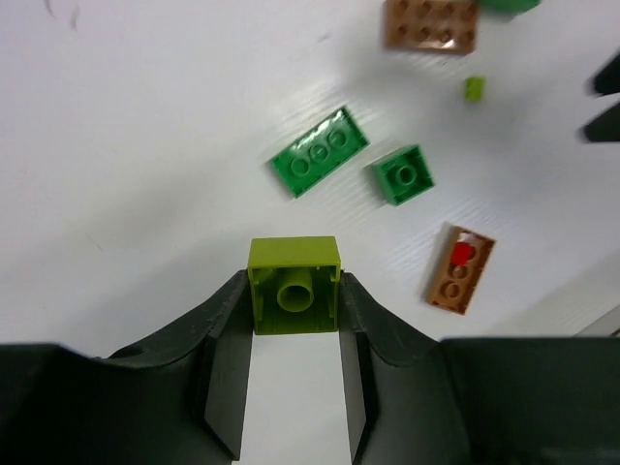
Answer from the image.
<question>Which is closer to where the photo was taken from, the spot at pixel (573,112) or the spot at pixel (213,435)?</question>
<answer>the spot at pixel (213,435)</answer>
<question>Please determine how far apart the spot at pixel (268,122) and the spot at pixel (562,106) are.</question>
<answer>225 millimeters</answer>
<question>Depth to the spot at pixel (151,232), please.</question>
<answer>262 millimeters</answer>
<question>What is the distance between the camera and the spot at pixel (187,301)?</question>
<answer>274 millimeters</answer>
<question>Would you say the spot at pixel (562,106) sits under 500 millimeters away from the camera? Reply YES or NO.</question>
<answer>YES</answer>
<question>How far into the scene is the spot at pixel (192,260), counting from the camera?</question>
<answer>269 millimeters</answer>
